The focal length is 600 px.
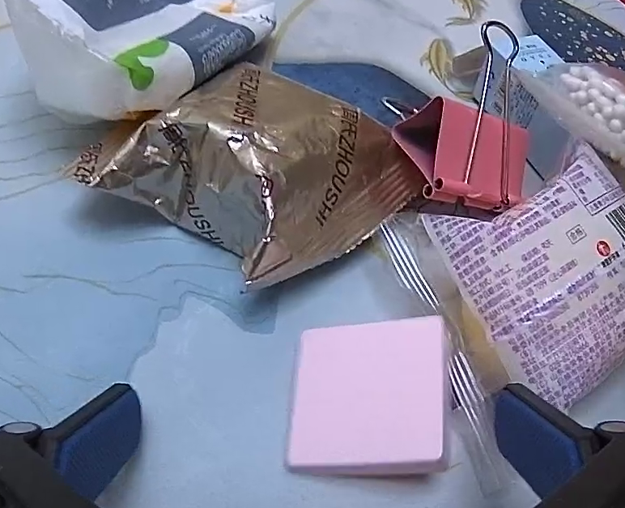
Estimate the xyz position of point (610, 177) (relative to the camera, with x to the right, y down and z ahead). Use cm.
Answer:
(9.4, -2.4, 17.5)

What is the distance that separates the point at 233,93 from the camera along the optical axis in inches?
7.45

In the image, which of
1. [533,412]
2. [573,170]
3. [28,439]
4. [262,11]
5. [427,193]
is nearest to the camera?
[28,439]

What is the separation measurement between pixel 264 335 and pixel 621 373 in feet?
0.402

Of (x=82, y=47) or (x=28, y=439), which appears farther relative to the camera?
(x=82, y=47)

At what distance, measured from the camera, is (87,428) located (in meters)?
0.113

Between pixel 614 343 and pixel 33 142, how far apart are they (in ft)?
0.709

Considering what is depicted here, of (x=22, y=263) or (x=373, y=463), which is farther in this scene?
(x=22, y=263)

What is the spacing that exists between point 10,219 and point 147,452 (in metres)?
0.099

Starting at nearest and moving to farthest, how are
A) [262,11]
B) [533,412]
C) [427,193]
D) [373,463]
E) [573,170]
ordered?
[533,412] < [373,463] < [573,170] < [427,193] < [262,11]

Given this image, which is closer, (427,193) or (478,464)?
(478,464)

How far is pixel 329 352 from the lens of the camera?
6.77 inches

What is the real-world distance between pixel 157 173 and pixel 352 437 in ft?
0.320

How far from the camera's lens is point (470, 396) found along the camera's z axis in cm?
16.9

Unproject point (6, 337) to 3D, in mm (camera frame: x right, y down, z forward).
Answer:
(-96, 26, 172)

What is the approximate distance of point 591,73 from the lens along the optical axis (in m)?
0.197

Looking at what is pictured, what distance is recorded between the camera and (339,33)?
0.916ft

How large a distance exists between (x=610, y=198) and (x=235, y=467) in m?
0.136

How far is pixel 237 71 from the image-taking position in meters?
0.210

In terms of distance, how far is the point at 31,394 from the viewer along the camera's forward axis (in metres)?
0.162

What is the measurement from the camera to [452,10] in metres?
0.306

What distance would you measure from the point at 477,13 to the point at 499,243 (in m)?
0.201

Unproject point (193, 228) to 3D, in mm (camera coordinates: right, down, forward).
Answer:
(-39, -8, 197)
